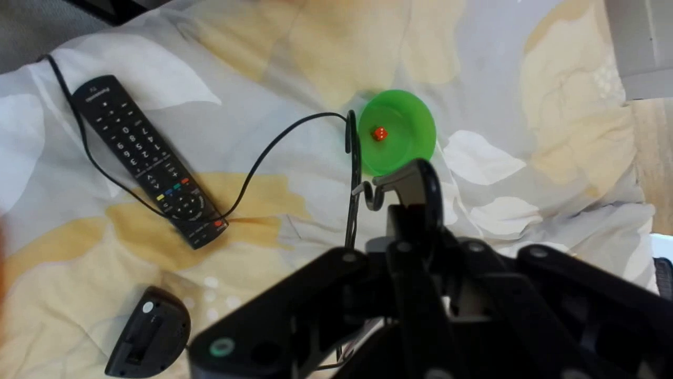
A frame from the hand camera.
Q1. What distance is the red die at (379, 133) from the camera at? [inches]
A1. 20.7in

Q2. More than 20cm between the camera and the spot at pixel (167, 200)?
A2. Yep

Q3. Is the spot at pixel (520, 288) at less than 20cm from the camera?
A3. Yep

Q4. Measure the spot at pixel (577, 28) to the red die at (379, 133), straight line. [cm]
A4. 42.5cm

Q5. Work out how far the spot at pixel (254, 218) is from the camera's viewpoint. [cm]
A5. 48.6cm

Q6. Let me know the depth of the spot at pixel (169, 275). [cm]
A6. 46.0cm

